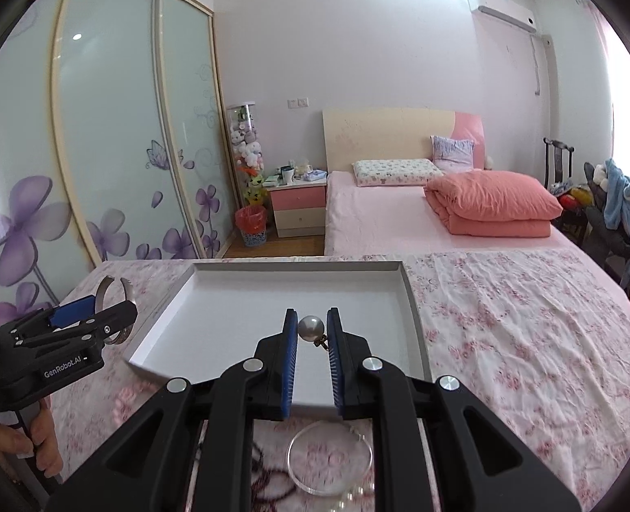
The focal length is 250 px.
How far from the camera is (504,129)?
172.1 centimetres

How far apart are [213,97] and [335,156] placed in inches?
47.56

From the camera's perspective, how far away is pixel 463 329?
0.25m

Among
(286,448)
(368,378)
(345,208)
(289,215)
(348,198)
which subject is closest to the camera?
(368,378)

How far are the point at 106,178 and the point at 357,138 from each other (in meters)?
1.82

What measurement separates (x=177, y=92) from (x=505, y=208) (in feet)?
6.63

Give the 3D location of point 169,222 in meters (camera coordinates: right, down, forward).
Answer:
(-0.881, -0.200, 1.336)

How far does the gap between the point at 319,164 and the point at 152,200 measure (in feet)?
4.71

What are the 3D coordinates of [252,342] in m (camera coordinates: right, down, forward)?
(-0.073, 0.102, 0.275)

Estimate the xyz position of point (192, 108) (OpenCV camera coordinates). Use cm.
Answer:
(-89.4, -107.6, 144.9)

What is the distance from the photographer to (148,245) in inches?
44.95

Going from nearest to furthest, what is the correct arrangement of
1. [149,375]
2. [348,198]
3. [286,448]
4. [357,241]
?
[286,448] → [149,375] → [357,241] → [348,198]

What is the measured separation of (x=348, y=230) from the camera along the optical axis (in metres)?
1.18

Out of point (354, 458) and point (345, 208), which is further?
point (345, 208)

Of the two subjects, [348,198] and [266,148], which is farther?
[266,148]

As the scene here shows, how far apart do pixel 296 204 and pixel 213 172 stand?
73.1 cm

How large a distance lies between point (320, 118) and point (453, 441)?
2.24 metres

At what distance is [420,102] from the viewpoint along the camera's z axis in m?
1.75

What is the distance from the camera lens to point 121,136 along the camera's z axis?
86.1cm

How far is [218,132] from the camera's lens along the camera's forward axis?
6.190 feet

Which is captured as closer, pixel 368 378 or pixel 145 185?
pixel 368 378

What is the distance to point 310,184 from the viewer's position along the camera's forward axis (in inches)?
73.93

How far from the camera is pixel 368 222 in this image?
122.7cm
